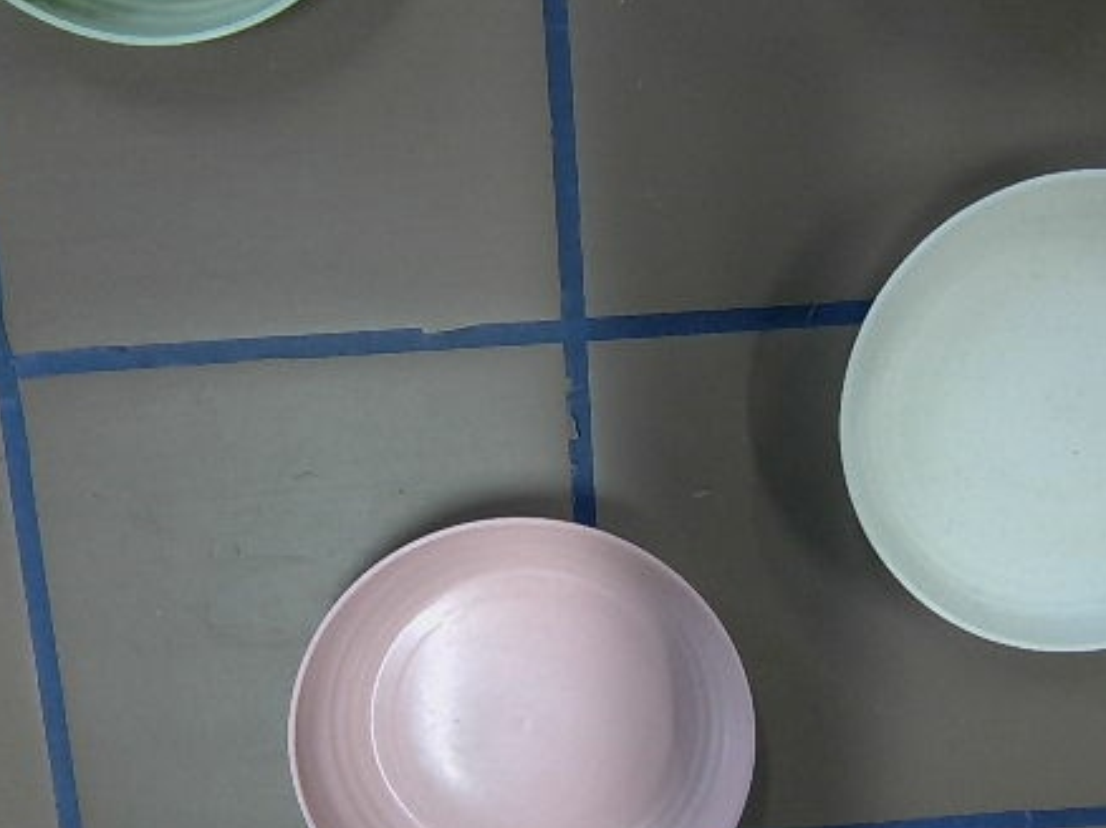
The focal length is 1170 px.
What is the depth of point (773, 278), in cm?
49.7
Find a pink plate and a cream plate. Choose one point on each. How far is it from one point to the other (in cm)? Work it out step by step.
Pink plate: pixel (518, 733), depth ≈ 52.9 cm
Cream plate: pixel (1079, 407), depth ≈ 50.5 cm
Gap across the image ≈ 28.5 cm
Depth gap = 52.9 - 50.5 = 2.4 cm
Straight-line distance = √(gap across the image² + depth gap²) = √(28.5² + 2.4²) = 28.6 cm
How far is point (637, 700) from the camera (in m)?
0.527
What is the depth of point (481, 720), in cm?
52.8
